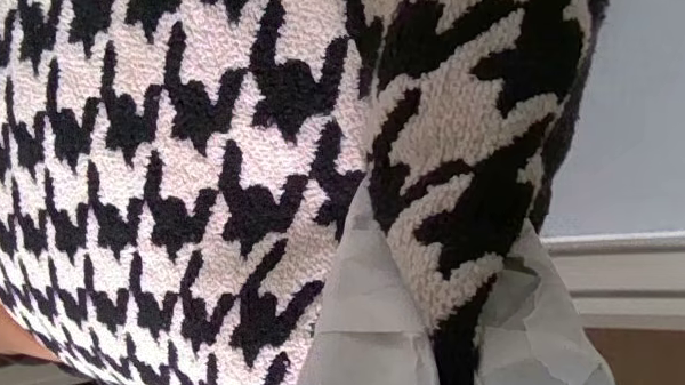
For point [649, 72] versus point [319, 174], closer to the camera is point [319, 174].
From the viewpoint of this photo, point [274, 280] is 15.8 cm away.
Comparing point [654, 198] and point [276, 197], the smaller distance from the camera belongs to point [276, 197].
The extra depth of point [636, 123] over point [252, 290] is 42.3 cm.
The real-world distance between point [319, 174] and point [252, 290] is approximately 3.4 cm.
